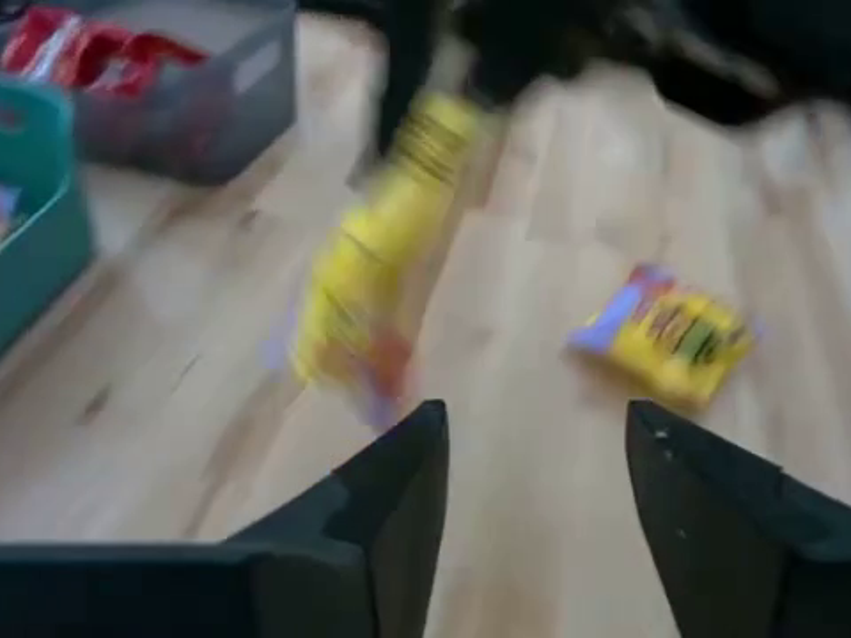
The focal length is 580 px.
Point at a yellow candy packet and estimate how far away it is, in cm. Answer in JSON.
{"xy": [665, 334], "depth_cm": 29.2}
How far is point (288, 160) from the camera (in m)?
0.402
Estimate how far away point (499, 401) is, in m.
0.278
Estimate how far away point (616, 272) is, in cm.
35.3
